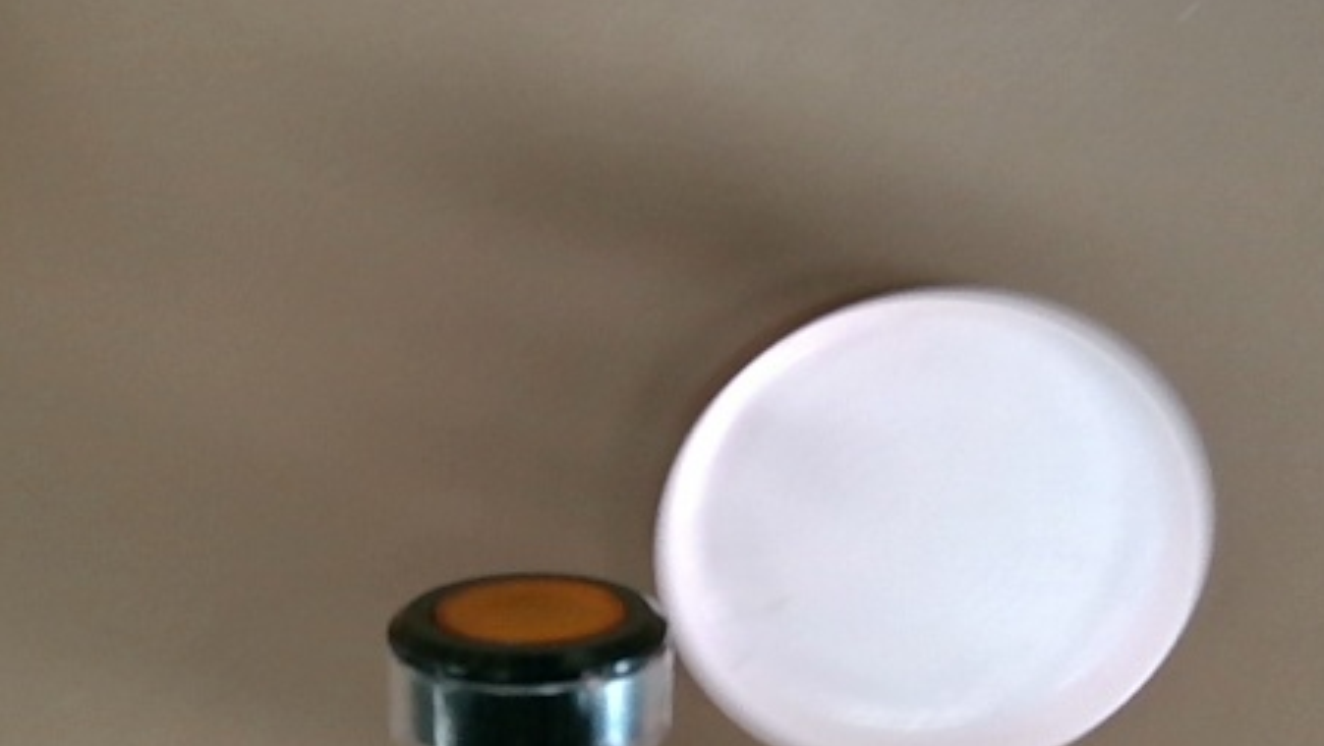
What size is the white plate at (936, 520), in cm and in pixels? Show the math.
True size: about 19.3 cm
Opposite edges: (744, 725), (1126, 343)
Size in the image = sqrt((1126 - 744)^2 + (725 - 343)^2) = 540 px
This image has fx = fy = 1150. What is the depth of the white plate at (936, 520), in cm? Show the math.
Depth = focal length * true size / size in the image = 1150 * 19.3 / 540 = 41.1 cm
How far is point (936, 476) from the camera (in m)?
0.395
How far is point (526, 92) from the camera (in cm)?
37.2
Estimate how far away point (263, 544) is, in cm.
44.1
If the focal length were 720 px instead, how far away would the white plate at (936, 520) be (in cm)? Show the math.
Depth = focal length * true size / size in the image = 720 * 19.3 / 540 = 25.7 cm
